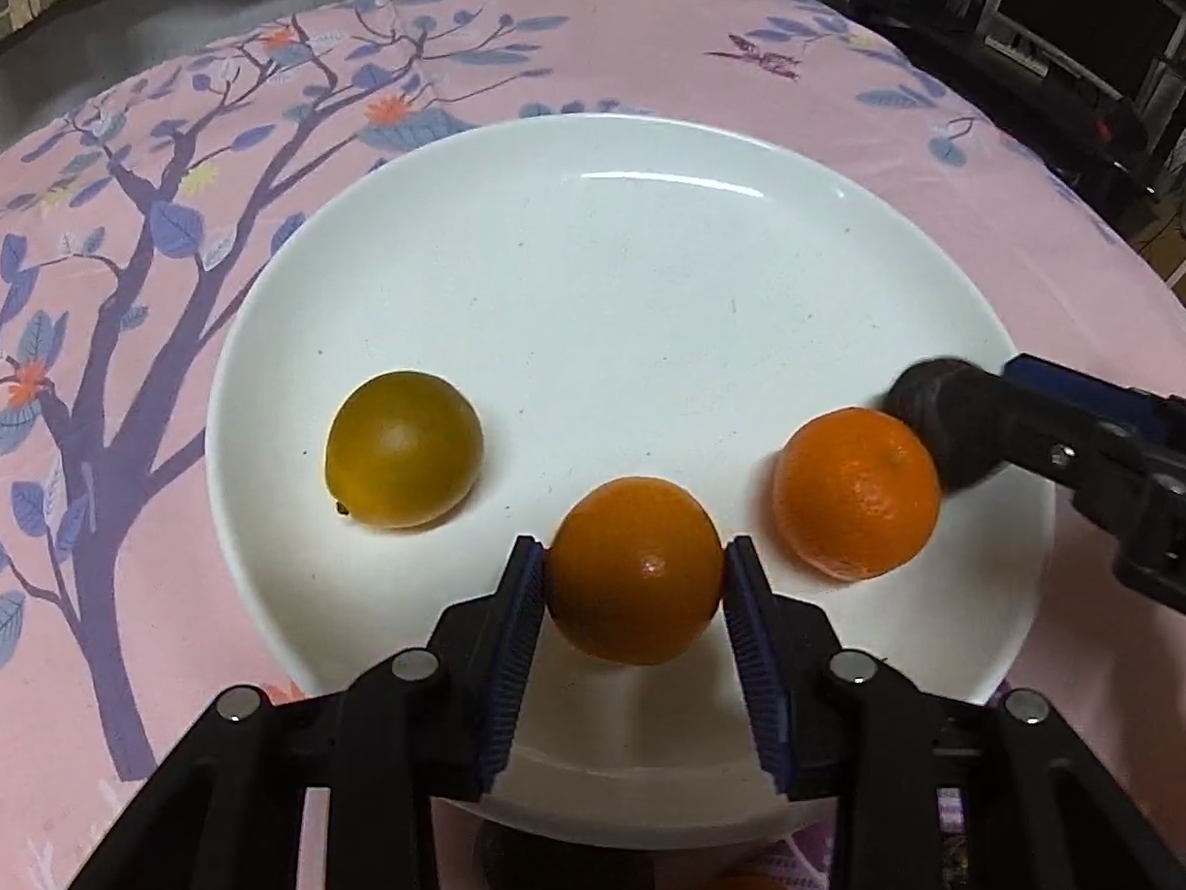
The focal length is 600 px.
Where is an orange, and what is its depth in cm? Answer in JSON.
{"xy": [636, 570], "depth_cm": 10.4}
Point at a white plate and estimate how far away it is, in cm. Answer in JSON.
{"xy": [641, 275], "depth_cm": 21.7}
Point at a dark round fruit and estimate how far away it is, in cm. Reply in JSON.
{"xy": [563, 885], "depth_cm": 9.1}
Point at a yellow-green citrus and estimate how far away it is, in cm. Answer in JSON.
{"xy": [404, 449], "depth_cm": 13.0}
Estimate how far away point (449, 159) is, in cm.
21.0
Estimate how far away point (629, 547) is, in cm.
10.6
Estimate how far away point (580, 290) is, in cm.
20.9
